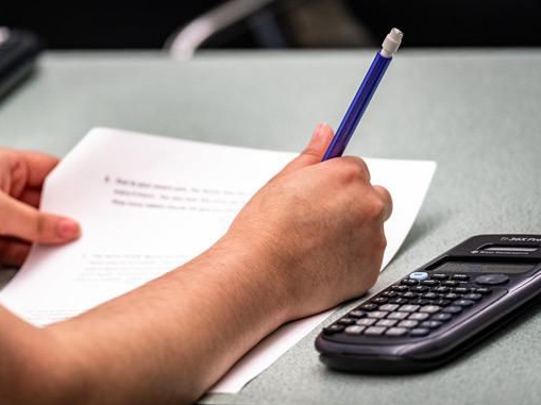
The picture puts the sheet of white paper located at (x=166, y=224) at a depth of 944 mm.
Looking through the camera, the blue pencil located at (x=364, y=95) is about 854 mm away.
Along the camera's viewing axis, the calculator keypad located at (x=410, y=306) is 788 mm out.
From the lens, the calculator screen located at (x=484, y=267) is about 828 mm away.
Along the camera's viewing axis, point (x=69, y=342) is 744 mm out.
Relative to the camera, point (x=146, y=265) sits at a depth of 909 mm.
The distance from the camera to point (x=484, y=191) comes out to 963 mm.
